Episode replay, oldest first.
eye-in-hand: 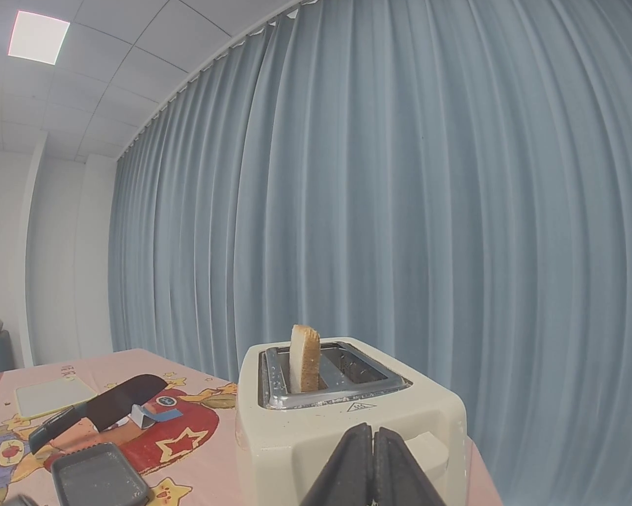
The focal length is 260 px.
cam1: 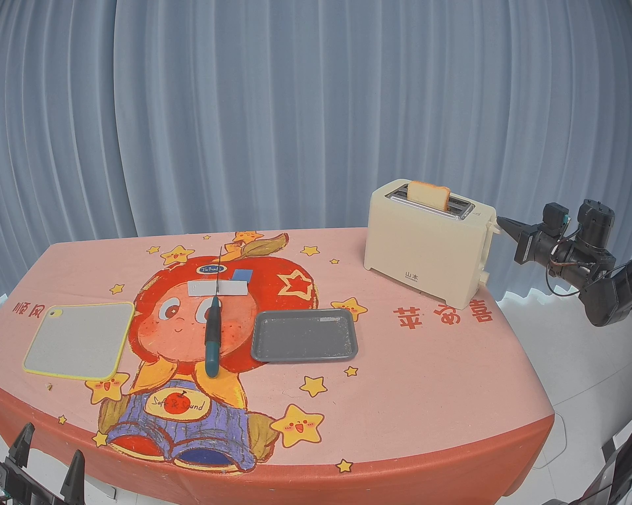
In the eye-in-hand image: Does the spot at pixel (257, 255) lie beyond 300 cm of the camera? No
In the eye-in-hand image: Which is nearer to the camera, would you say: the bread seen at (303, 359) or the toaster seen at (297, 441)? The toaster
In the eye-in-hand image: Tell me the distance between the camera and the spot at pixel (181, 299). About 171.0 cm
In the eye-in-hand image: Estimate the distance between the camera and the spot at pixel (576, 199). About 52.5 cm
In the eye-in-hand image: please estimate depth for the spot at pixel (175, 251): About 179.3 cm
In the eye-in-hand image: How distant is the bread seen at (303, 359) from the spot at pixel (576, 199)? About 90.0 cm
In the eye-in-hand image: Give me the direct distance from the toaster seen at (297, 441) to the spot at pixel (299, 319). About 104.7 cm
